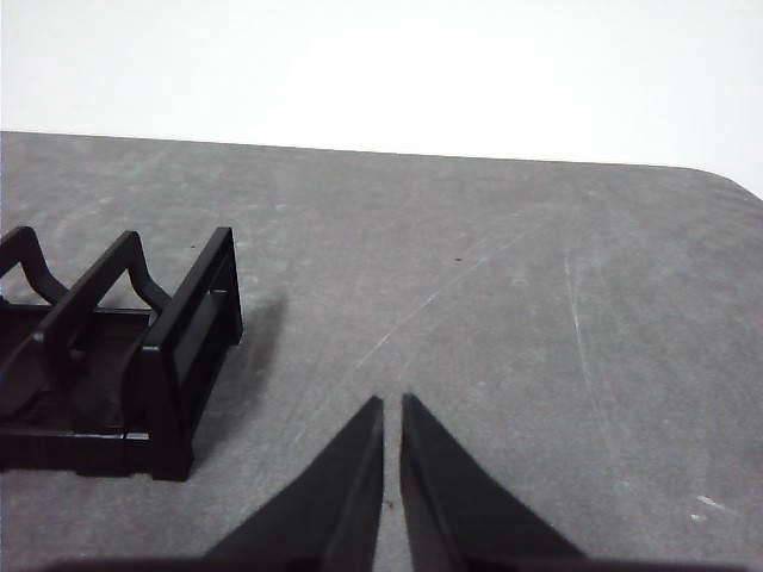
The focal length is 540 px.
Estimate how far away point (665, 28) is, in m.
0.636
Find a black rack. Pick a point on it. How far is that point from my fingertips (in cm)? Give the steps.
Where the fingertips would meet: at (395, 413), depth: about 12.3 cm
Black rack: at (110, 404), depth: about 25.5 cm
Forward = object depth - fingertip depth = 25.5 - 12.3 = 13.2 cm
Right of the fingertips: about -13.3 cm
Down from the fingertips: about 2.7 cm
Total distance = sqrt(forward^2 + right^2 + down^2) = sqrt(13.2^2 + (-13.3)^2 + 2.7^2) = 18.9 cm
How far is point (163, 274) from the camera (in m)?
0.415
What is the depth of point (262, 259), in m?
0.446
